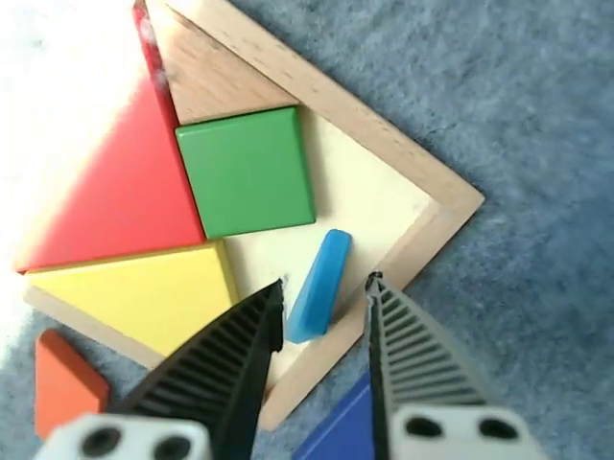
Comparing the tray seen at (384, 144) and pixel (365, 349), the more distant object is pixel (365, 349).
